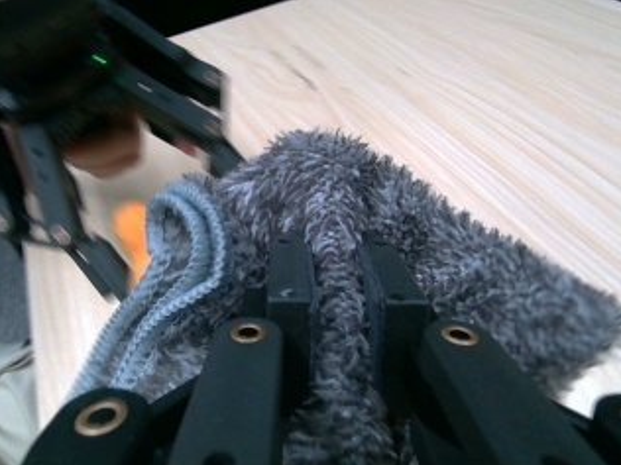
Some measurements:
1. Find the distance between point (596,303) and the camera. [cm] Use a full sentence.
From the lens, point (596,303) is about 9.4 cm away.
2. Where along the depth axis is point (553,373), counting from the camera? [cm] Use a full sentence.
The distance from the camera to point (553,373) is 9.3 cm.
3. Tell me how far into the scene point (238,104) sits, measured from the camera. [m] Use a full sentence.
Point (238,104) lies at roughly 0.385 m from the camera.
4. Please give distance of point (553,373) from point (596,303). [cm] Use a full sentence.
Point (553,373) and point (596,303) sit about 1.8 cm from each other.
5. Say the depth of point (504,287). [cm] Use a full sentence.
The depth of point (504,287) is 9.7 cm.
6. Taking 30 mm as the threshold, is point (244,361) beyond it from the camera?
yes
